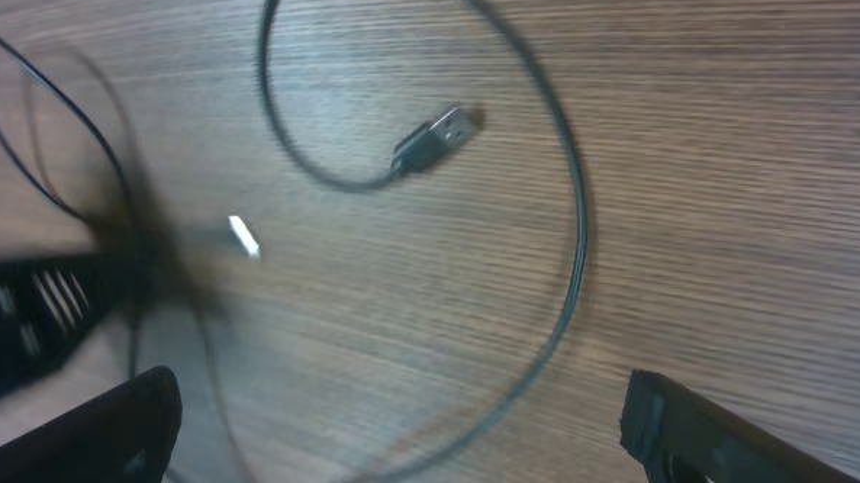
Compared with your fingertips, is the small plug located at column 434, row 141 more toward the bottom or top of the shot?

The small plug located at column 434, row 141 is nearer the top of the shot than the fingertips.

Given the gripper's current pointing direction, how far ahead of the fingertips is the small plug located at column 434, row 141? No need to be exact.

Still 11 cm.

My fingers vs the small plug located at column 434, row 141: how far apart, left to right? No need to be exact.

It comes to 1 cm right.

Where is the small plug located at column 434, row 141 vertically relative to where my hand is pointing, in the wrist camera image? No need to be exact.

Nudge it 2 cm up.

